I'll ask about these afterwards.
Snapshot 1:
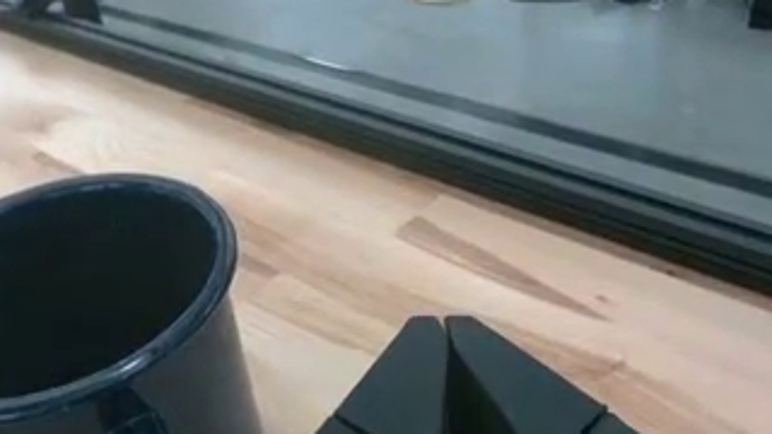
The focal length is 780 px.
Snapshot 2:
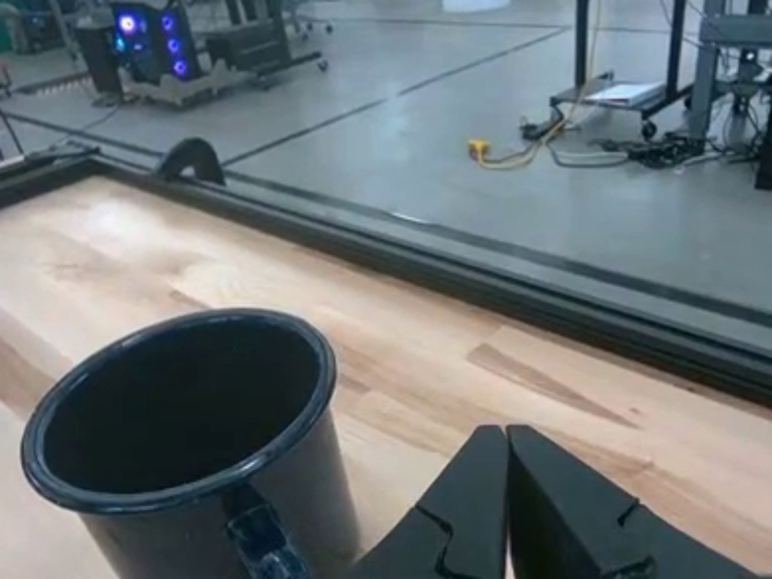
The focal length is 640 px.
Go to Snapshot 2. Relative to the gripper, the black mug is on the left.
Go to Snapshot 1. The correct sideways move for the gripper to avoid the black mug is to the right.
